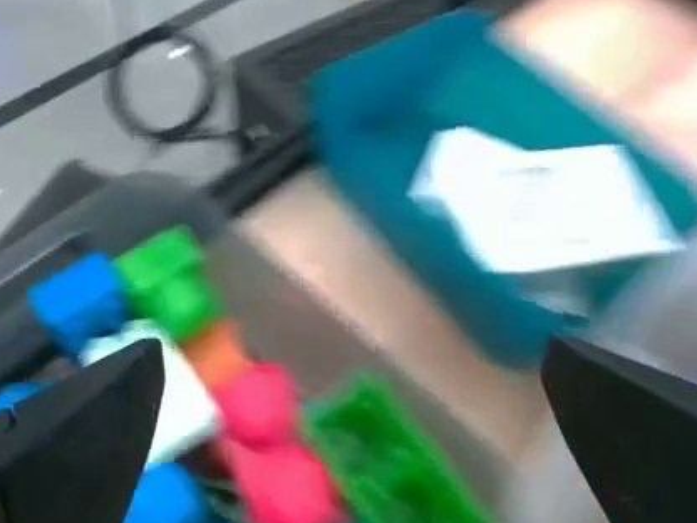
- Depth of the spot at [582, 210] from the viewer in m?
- I'd say 0.269 m.
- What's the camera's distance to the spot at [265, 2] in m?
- 1.824 m.
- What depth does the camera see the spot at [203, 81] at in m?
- I'd say 1.522 m.
